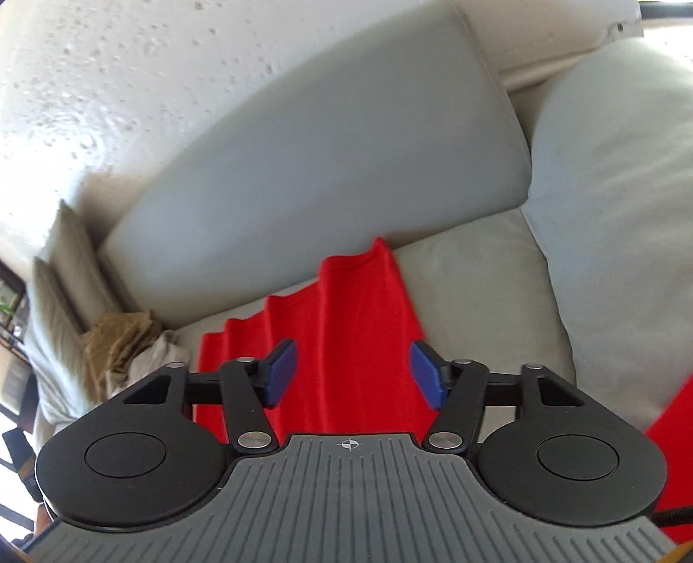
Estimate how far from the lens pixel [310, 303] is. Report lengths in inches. 16.1in
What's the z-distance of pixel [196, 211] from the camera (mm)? 467mm
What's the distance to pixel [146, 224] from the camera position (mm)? 526mm
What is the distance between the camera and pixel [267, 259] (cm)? 46.8cm
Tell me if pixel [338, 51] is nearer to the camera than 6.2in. No
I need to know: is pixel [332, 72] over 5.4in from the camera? Yes
